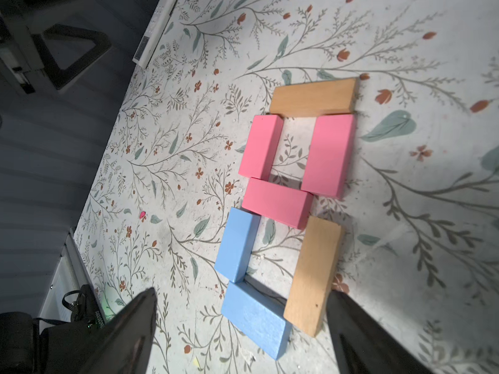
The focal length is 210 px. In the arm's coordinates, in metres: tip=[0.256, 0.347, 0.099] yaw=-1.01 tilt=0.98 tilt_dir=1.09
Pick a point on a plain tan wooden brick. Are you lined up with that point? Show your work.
Plain tan wooden brick: at (318, 255)
Spot straight below the gripper: (307, 288)
Offset right in the picture ≈ 0.011 m
Offset up in the picture ≈ 0.021 m
Picture right, in the arm's axes = (cos(yaw), sin(yaw)) = (cos(-1.01), sin(-1.01)) = (0.532, -0.847)
Picture up, in the arm's axes = (-sin(yaw), cos(yaw)) = (0.847, 0.532)
Move = offset right · picture right + offset up · picture up = 0.011 · (0.532, -0.847) + 0.021 · (0.847, 0.532) = (0.024, 0.002) m
Goal = tip + move = (0.256, 0.347) + (0.024, 0.002) = (0.280, 0.349) m
Length of the move = √(0.024² + 0.002²) = 0.024 m
Lined up (within 0.02 m)? 0.024 ≥ 0.02, so no
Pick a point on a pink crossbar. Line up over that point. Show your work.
Pink crossbar: at (331, 148)
Spot straight below the gripper: (307, 288)
Offset right in the picture ≈ 0.030 m
Offset up in the picture ≈ 0.095 m
Picture right, in the arm's axes = (cos(yaw), sin(yaw)) = (cos(-1.01), sin(-1.01)) = (0.532, -0.847)
Picture up, in the arm's axes = (-sin(yaw), cos(yaw)) = (0.847, 0.532)
Move = offset right · picture right + offset up · picture up = 0.030 · (0.532, -0.847) + 0.095 · (0.847, 0.532) = (0.096, 0.025) m
Goal = tip + move = (0.256, 0.347) + (0.096, 0.025) = (0.352, 0.372) m
Length of the move = √(0.096² + 0.025²) = 0.099 m
Lined up to begin with (within 0.02 m)? 0.099 ≥ 0.02, so no
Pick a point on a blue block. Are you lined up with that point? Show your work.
Blue block: at (250, 309)
Spot straight below the gripper: (307, 288)
Offset right in the picture ≈ -0.051 m
Offset up in the picture ≈ -0.019 m
Picture right, in the arm's axes = (cos(yaw), sin(yaw)) = (cos(-1.01), sin(-1.01)) = (0.532, -0.847)
Picture up, in the arm's axes = (-sin(yaw), cos(yaw)) = (0.847, 0.532)
Move = offset right · picture right + offset up · picture up = -0.051 · (0.532, -0.847) + (-0.019) · (0.847, 0.532) = (-0.043, 0.033) m
Goal = tip + move = (0.256, 0.347) + (-0.043, 0.033) = (0.213, 0.380) m
Length of the move = √((-0.043)² + 0.033²) = 0.054 m
Lined up (within 0.02 m)? 0.054 ≥ 0.02, so no
